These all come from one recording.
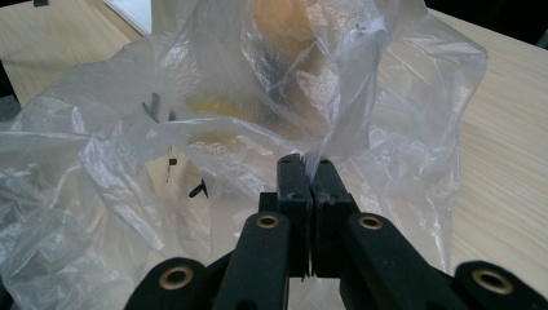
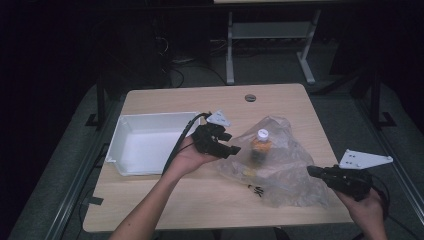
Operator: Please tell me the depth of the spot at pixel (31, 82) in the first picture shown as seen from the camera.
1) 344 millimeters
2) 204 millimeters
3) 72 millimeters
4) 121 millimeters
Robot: 1) 344 millimeters
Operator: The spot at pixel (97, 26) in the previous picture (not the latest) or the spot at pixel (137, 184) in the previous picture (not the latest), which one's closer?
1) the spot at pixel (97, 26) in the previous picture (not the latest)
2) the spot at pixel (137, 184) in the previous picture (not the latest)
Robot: 2) the spot at pixel (137, 184) in the previous picture (not the latest)
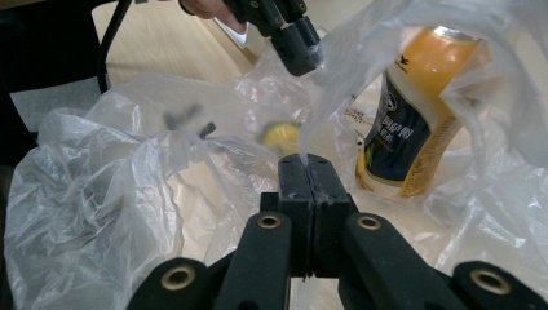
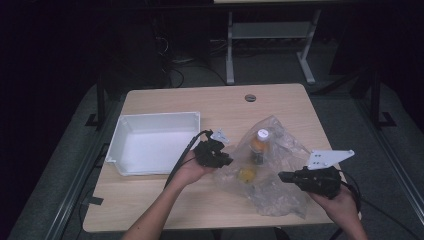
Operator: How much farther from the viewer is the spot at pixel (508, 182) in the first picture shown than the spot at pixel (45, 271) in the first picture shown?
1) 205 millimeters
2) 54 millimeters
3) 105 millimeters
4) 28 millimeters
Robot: 2) 54 millimeters
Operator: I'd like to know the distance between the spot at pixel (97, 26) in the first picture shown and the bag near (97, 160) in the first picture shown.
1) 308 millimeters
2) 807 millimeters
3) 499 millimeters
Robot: 1) 308 millimeters
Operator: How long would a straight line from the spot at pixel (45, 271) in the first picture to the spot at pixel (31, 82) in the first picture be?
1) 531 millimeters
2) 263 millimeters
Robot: 2) 263 millimeters
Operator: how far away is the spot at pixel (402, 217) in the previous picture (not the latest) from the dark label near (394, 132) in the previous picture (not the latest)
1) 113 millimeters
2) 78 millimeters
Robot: 2) 78 millimeters
